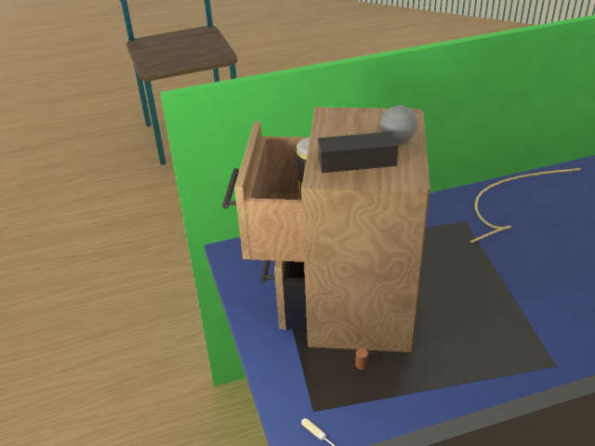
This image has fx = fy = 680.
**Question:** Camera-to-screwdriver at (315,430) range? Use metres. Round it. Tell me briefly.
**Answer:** Maybe 1.04 m.

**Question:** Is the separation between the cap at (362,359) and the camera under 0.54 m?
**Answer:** no

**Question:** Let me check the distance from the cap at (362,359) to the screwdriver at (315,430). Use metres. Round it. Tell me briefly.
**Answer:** Best guess: 0.15 m.

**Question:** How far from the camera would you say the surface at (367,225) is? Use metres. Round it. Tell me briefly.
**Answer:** The surface at (367,225) sits about 1.00 m away.

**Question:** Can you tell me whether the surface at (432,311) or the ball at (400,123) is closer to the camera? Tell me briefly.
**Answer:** It looks like the ball at (400,123) is nearer.

